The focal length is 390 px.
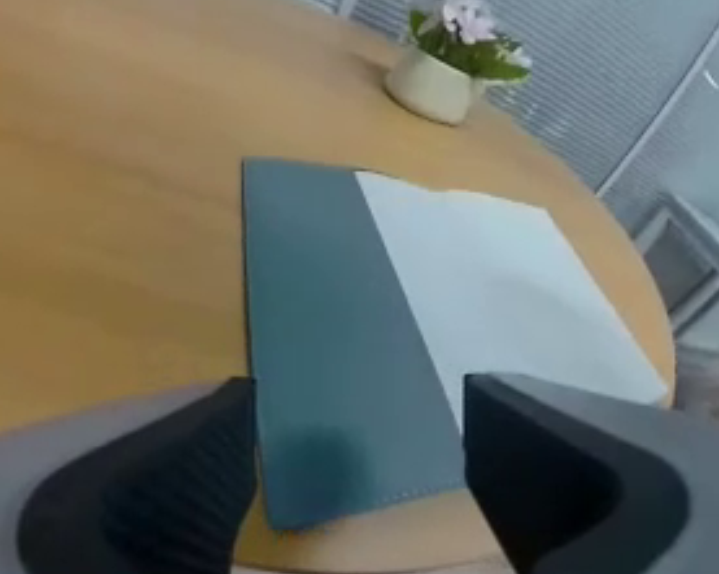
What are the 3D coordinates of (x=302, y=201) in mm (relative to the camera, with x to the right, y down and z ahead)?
(-37, -54, 245)

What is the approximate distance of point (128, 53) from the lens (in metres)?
0.262

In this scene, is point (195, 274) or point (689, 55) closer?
point (195, 274)

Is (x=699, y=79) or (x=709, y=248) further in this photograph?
(x=709, y=248)

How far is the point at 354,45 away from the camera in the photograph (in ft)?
1.976

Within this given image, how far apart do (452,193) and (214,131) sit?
219 mm

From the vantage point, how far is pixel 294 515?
0.134 meters

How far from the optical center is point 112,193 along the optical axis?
0.176 meters

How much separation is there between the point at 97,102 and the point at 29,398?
0.196m

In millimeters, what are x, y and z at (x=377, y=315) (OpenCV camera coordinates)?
(10, 15, 211)

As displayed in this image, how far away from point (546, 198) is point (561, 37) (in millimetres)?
765

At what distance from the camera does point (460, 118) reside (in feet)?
1.671

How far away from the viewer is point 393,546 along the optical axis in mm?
143

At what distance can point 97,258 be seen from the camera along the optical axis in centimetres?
15.2

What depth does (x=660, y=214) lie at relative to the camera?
4.362 feet

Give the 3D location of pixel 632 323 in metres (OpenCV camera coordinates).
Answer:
(0.266, 0.047, 0.348)

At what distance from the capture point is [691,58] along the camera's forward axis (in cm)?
89.5

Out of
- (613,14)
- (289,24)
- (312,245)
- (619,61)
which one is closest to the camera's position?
(312,245)

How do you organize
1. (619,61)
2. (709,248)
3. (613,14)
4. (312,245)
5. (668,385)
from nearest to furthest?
(312,245) < (668,385) < (613,14) < (619,61) < (709,248)

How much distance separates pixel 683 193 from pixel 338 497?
181.1cm

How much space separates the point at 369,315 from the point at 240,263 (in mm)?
71

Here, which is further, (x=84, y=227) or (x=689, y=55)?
(x=689, y=55)

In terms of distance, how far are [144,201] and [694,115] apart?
1651mm
